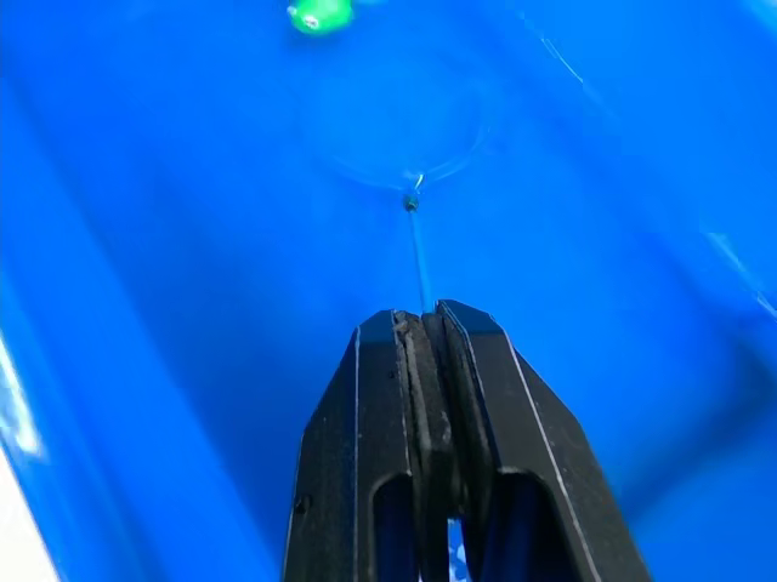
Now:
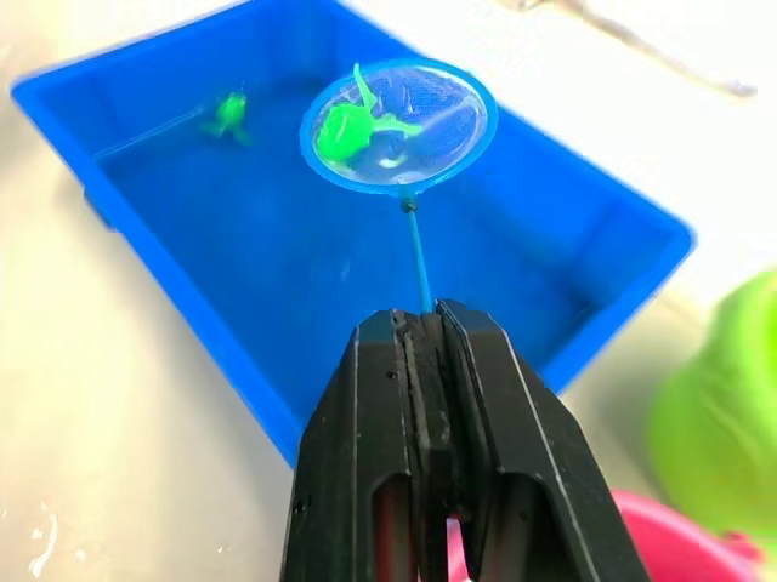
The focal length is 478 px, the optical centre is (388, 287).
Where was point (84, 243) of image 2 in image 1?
out of view
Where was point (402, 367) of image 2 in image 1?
on the gripper
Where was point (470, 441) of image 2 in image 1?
on the gripper
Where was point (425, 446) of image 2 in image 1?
on the gripper
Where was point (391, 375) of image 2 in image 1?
on the gripper
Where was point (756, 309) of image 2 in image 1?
out of view
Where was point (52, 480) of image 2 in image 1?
out of view
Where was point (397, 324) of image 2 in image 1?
on the gripper
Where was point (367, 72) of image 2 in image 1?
out of view
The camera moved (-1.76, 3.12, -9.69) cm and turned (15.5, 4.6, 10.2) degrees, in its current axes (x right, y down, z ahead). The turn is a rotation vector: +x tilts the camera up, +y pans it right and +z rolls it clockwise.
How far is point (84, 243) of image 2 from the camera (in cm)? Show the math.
Same point in image 1: out of view, so can't triangulate
Depth ~ 27.6 cm
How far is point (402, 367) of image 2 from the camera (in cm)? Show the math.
Same point in image 1: it moves with the camera, so can't triangulate
Depth ~ 6.8 cm
